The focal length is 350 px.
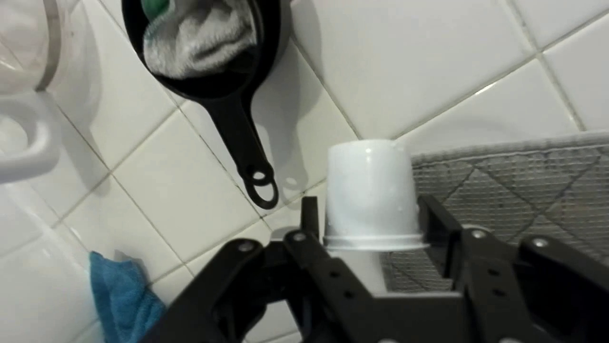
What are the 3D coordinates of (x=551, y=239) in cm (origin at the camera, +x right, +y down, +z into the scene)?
(8.3, 2.2, 11.8)

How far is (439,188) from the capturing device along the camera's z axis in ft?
0.757

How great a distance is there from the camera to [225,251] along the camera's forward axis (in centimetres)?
11.5

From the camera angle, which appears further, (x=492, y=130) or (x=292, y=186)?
(x=292, y=186)

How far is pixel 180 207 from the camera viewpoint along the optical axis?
322 millimetres

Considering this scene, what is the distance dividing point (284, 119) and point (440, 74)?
11.0 centimetres

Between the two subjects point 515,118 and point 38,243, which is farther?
point 38,243

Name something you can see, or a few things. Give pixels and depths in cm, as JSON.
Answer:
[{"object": "grey mat", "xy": [513, 205], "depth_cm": 21.9}, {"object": "black pot", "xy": [223, 90], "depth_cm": 19.6}, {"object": "coffee pod", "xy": [374, 196], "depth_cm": 15.4}]

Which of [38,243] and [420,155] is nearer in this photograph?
[420,155]

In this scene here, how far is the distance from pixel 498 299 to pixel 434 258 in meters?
0.064

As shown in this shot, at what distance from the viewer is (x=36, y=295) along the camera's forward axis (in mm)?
370

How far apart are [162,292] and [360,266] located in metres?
0.224

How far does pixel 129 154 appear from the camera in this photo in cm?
31.9

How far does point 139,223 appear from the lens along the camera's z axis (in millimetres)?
348

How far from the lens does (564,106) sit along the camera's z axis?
19.9cm

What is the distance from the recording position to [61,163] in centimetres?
35.4

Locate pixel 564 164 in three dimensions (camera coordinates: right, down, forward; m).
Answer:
(0.149, -0.005, 0.203)

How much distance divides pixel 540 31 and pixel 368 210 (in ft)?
0.466
